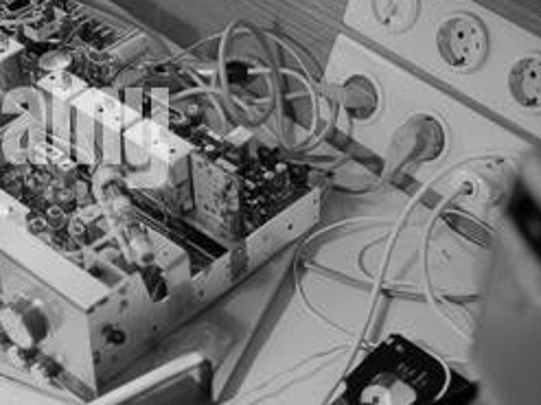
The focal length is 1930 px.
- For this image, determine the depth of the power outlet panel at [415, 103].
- Estimated at 1.80 m.
